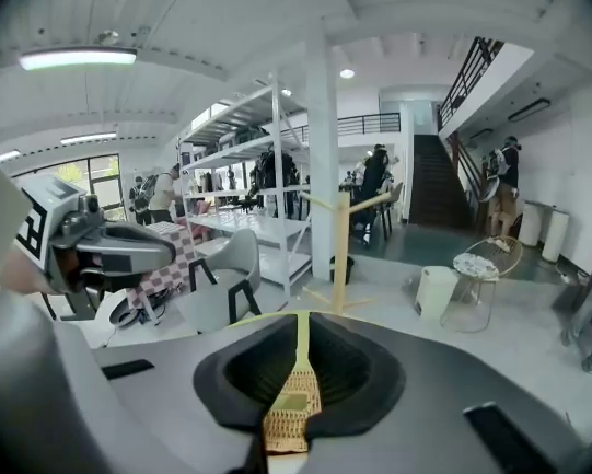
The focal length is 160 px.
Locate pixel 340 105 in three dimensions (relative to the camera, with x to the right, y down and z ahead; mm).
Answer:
(1830, -5521, 5660)

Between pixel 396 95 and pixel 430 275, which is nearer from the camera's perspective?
pixel 430 275

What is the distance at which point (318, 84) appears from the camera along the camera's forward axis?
3.998 ft

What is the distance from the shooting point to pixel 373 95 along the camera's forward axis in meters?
4.895

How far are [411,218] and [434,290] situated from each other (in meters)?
2.249

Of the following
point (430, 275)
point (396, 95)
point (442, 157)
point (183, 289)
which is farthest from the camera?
point (396, 95)

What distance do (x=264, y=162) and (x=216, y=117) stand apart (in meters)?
0.942

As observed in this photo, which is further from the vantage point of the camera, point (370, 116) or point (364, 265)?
point (370, 116)

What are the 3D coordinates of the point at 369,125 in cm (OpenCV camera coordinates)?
(290.7, -448.7, 548.3)

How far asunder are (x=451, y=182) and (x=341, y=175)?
469.7 cm

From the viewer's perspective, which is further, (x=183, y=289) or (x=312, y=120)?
(x=183, y=289)

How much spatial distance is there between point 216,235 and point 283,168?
2.498 m

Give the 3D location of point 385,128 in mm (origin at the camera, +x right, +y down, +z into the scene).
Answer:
(3486, -4254, 5231)

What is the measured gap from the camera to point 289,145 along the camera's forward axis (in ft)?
4.720

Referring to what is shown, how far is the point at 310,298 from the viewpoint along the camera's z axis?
1580 millimetres

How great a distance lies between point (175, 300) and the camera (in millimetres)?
1513

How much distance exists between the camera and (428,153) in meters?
3.832

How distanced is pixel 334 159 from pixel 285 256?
3.463 ft

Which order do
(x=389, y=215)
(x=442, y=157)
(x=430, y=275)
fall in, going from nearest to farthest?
(x=430, y=275) < (x=389, y=215) < (x=442, y=157)

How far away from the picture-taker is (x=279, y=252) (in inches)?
88.64

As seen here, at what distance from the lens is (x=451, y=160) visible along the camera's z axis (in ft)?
10.974

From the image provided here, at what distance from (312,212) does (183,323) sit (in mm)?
1617

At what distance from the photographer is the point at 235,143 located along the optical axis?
1594 millimetres
